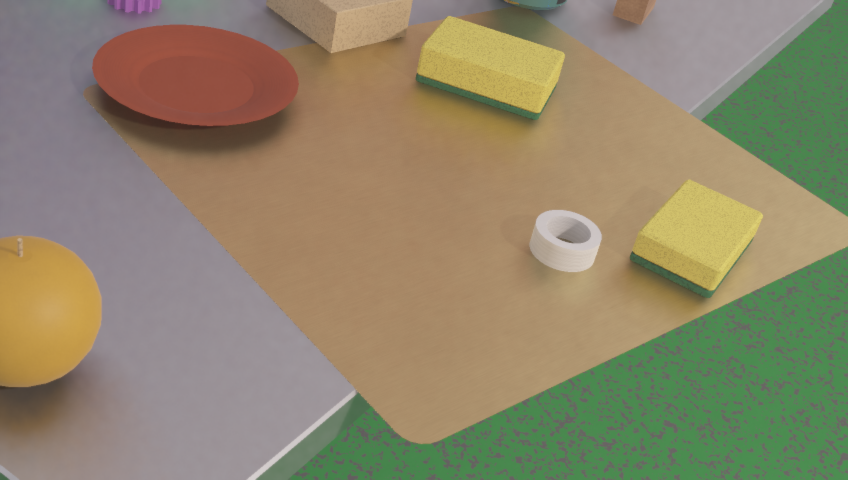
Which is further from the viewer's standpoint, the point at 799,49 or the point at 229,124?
the point at 799,49

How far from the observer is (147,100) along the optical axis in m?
0.84

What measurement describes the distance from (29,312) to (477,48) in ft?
1.65

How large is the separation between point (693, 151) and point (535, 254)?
0.786ft

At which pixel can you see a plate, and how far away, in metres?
(195, 75), 0.897 metres

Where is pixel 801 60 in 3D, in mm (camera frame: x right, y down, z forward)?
(1187, -564, 3557)

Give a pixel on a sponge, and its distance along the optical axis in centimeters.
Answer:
(490, 67), 93.7 centimeters

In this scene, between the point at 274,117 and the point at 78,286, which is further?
the point at 274,117

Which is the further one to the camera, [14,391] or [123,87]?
[123,87]

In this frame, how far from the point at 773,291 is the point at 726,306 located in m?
0.15

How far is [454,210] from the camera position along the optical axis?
0.82 metres

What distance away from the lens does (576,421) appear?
2.05 meters

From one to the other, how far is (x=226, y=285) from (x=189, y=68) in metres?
0.27

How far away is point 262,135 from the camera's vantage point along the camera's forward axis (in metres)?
0.85

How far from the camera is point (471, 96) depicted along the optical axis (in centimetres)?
95.5

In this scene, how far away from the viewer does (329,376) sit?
25.89 inches

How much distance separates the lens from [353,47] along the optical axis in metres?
0.99

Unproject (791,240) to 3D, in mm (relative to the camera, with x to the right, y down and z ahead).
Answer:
(283, 0, 871)

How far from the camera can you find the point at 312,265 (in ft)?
2.42
